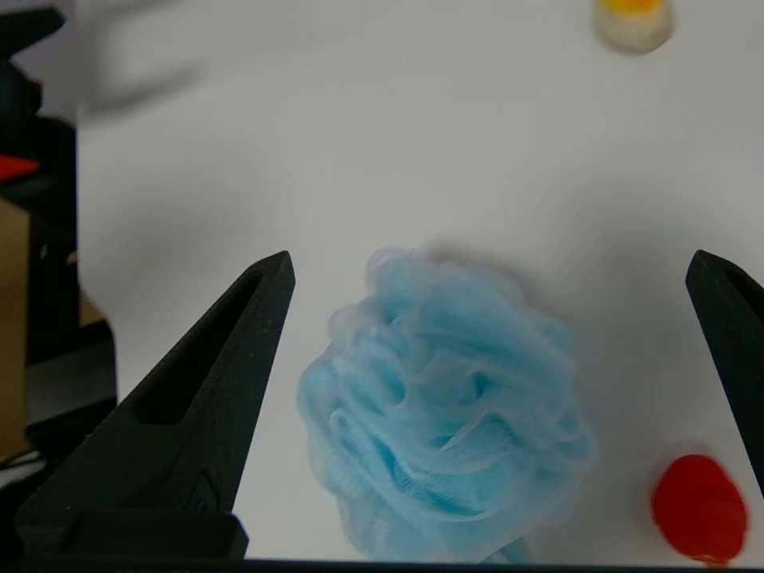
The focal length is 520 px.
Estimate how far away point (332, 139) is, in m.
0.395
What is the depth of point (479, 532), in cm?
21.5
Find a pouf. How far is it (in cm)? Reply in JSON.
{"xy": [441, 414], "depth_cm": 21.4}
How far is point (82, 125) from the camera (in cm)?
41.6
